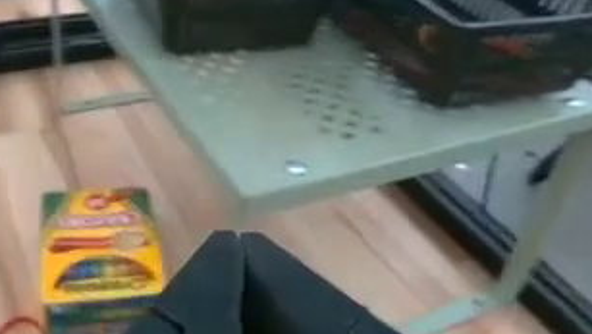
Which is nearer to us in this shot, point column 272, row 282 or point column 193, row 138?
point column 272, row 282

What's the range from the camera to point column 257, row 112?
roughly 0.297 metres

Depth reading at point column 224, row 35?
roughly 0.328 metres

